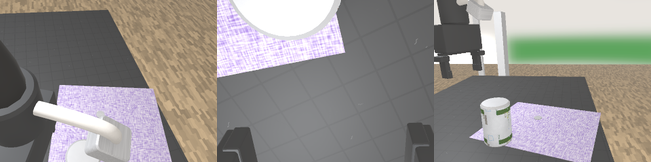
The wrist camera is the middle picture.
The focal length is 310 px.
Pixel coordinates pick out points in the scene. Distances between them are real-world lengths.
How far is it from the point at (232, 95) over to the point at (348, 40)?

Around 14.4 centimetres.

what is distance of the point at (411, 35) to the camera

Around 31.4 centimetres.

How far does the point at (276, 96) lie from the point of view of this shot?

Around 35.7 centimetres.

How far off is the point at (348, 40) from whoever took this picture?

Around 32.2 centimetres.

Report the depth value at the point at (232, 95).

Around 36.1 centimetres.

Checking: how far is the point at (276, 96) from the point at (358, 38)?

Around 11.3 centimetres.

How far is the point at (301, 80) from the point at (411, 35)?

Around 12.7 centimetres.

